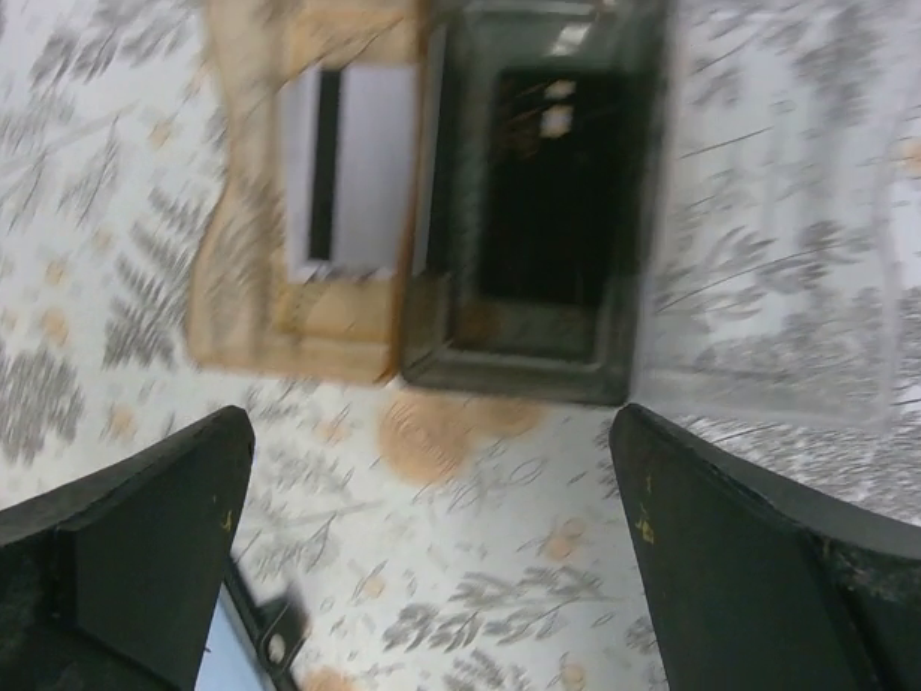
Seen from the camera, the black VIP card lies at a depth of 26.9 centimeters.
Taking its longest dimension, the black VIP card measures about 9.6 centimeters.
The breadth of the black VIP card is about 5.5 centimeters.
